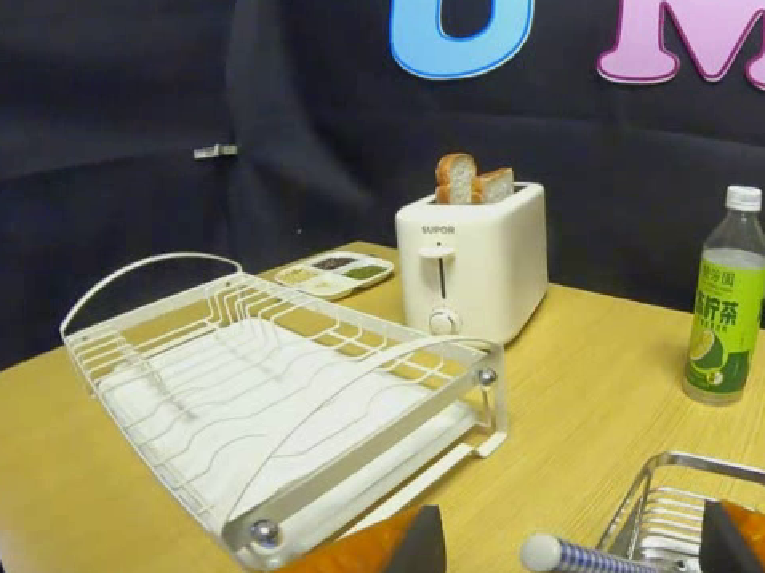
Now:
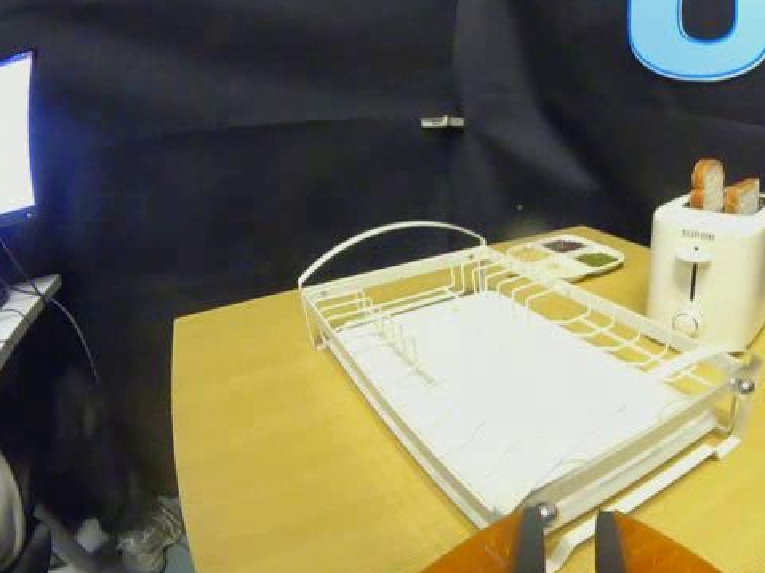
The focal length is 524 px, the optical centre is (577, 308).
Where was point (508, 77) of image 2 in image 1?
[276, 97]
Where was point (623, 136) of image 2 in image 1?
[389, 144]
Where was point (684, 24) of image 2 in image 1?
[443, 23]
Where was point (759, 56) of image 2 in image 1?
[515, 47]
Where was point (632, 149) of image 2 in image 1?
[399, 156]
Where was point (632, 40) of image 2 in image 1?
[393, 45]
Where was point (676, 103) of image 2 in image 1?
[437, 103]
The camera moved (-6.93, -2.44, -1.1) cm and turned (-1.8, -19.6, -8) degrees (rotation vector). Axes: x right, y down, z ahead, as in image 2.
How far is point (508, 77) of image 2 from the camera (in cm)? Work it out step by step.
In image 1: (276, 97)
Lens distortion: too large to triangulate
Depth by eye ≈ 95.5 cm
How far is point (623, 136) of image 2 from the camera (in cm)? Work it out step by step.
In image 1: (389, 144)
Lens distortion: too large to triangulate
Depth by eye ≈ 83.2 cm
